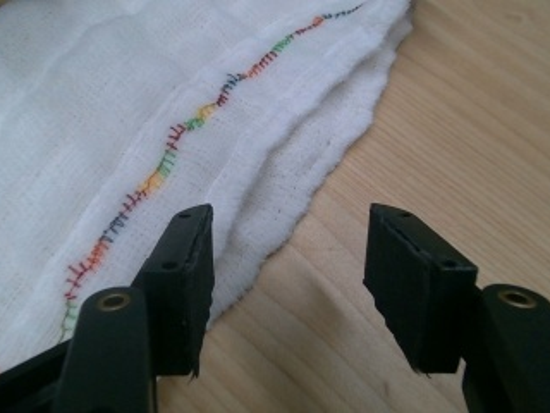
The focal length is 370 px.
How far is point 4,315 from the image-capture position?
100 mm

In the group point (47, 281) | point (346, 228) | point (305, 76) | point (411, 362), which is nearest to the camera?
point (411, 362)

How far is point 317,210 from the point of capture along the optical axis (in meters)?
0.137

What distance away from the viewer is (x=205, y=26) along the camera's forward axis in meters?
0.157

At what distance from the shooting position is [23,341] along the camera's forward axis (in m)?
0.092

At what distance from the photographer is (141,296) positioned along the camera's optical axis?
0.213 ft

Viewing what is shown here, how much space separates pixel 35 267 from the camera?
10.5 centimetres

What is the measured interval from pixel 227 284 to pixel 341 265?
0.039 m

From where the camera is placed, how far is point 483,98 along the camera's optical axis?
174mm

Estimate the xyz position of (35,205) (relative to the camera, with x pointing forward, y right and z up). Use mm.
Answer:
(110, -73, 0)

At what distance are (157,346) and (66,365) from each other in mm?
19

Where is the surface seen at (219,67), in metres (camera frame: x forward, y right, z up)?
(0.149, -0.023, 0.056)

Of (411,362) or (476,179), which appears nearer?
(411,362)

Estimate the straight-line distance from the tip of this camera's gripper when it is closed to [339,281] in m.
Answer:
0.029

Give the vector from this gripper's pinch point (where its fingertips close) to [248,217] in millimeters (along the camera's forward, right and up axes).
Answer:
(18, -13, 3)

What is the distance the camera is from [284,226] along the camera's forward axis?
0.131 m

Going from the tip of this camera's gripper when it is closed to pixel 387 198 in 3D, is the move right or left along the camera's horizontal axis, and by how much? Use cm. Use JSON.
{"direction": "right", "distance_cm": 3.8}

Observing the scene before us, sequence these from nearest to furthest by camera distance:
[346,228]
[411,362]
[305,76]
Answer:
1. [411,362]
2. [346,228]
3. [305,76]

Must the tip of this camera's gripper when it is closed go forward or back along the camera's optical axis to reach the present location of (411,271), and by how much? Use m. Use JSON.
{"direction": "back", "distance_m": 0.037}

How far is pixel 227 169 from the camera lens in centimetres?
13.1

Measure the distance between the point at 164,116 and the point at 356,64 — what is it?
89mm

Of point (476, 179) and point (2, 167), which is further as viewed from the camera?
point (476, 179)

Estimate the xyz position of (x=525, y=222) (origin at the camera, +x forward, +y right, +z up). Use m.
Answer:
(0.146, 0.096, -0.006)

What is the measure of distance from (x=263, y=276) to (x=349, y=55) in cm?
10.8

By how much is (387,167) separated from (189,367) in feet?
0.362

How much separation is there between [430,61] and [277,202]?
0.111 meters

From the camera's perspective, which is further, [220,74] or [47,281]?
[220,74]
